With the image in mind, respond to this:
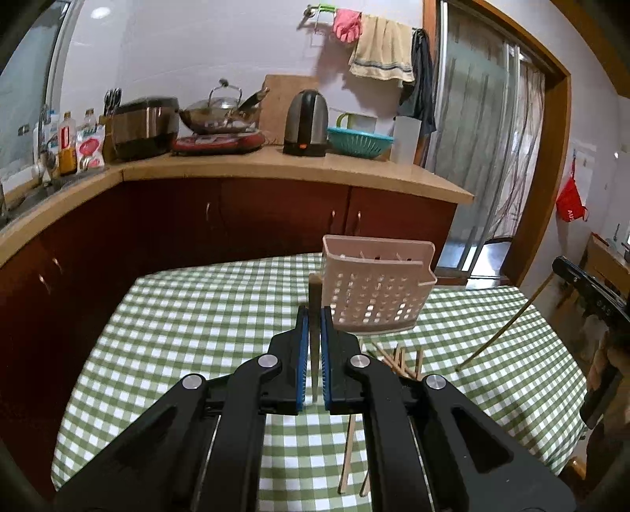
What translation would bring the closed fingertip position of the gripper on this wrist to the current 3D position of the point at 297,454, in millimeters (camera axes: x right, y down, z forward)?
(-19, 190, 74)

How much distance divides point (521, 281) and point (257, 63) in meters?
2.527

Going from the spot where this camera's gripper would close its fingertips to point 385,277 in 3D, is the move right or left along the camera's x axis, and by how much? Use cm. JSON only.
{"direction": "right", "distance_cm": 9.7}

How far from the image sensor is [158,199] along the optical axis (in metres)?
0.622

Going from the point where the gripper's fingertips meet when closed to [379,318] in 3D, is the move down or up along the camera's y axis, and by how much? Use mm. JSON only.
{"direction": "down", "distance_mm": 66}

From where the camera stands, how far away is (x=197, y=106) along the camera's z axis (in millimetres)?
628

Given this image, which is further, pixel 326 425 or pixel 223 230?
pixel 223 230

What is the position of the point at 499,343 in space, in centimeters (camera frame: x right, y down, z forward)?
(37.4, 18.1, 36.2)

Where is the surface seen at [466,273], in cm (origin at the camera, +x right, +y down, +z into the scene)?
(122.1, 15.4, 167.2)

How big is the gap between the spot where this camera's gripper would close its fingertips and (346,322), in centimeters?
25.0

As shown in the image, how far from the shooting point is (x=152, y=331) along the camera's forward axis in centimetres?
32.0

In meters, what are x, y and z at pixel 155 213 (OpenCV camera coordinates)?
(-0.504, -0.129, 0.642)

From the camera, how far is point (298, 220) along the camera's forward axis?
2.254 ft

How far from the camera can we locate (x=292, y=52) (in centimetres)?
84.7

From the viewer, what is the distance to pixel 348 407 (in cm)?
6.1

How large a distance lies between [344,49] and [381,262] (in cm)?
112.5

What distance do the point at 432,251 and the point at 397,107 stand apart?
3.229 ft

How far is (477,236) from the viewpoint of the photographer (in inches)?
61.36

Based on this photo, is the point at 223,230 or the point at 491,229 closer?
the point at 223,230

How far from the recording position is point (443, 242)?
750mm

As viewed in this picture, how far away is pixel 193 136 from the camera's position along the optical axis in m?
0.702

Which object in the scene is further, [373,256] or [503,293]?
[503,293]

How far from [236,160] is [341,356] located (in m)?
0.641

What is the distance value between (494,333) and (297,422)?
42.6 cm

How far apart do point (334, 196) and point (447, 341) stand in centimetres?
46.4

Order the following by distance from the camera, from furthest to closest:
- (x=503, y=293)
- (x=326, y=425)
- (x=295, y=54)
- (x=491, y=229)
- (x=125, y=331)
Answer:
(x=491, y=229) → (x=295, y=54) → (x=503, y=293) → (x=125, y=331) → (x=326, y=425)

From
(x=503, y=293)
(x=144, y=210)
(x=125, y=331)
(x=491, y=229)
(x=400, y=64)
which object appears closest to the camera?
(x=125, y=331)
